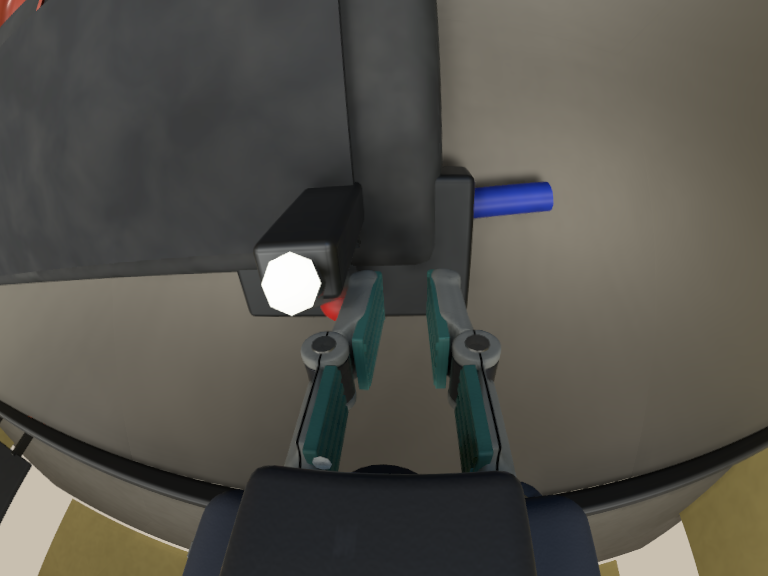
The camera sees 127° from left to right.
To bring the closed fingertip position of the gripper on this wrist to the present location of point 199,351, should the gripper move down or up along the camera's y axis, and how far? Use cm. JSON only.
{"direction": "down", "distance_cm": 4.2}

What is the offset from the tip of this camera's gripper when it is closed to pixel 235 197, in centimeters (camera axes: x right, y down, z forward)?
(-7.7, -5.3, 1.2)

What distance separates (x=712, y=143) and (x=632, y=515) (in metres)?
4.804

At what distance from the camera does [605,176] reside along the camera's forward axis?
6.42 inches

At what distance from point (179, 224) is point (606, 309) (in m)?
0.275

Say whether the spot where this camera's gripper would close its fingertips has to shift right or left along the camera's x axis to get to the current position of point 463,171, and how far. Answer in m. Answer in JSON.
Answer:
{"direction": "right", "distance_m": 0.030}

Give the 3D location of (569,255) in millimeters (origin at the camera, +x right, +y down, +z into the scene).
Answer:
(114, -20, 192)

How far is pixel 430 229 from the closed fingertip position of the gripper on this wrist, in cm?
4.8

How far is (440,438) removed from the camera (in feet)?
0.974

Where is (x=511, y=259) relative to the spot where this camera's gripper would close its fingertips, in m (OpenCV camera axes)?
(0.069, -0.027, 0.061)

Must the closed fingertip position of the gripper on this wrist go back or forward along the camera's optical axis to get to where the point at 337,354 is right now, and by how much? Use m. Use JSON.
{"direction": "back", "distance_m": 0.036}

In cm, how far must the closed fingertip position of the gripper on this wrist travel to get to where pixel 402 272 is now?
4.5

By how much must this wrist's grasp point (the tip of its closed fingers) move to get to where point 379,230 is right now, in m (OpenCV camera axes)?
(-0.010, -0.037, 0.024)

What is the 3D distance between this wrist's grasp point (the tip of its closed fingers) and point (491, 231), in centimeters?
8.6

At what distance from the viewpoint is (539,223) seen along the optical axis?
0.600 ft

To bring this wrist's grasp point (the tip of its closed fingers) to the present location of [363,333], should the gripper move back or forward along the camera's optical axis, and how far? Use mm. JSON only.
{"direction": "back", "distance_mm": 27}

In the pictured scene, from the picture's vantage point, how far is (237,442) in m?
0.331

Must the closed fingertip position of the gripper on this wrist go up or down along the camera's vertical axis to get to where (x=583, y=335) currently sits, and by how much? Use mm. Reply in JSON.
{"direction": "down", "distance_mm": 25}

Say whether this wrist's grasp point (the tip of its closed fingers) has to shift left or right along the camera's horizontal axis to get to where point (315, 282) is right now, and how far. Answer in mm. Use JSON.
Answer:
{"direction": "left", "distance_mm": 27}

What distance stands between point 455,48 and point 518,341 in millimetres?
189
